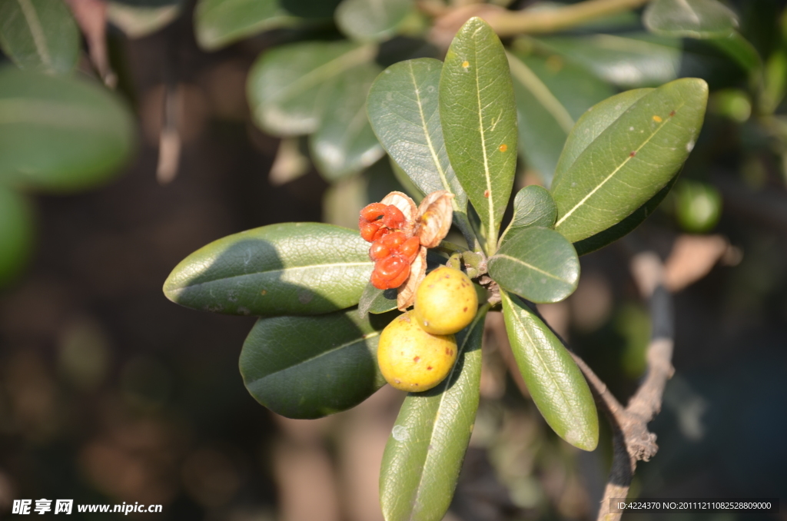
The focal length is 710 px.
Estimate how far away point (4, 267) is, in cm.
10.1
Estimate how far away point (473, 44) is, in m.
0.131
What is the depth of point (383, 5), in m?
0.188
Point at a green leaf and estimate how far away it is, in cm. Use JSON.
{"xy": [479, 121], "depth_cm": 13.7}
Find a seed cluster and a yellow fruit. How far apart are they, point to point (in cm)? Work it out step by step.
Seed cluster: pixel (388, 244), depth ≈ 13.2 cm
Yellow fruit: pixel (414, 355), depth ≈ 12.6 cm
Gap across the image ≈ 2.0 cm
Depth gap = 13.2 − 12.6 = 0.6 cm
Distance = √(gap across the image² + depth gap²) = √(2.0² + 0.6²) = 2.1 cm
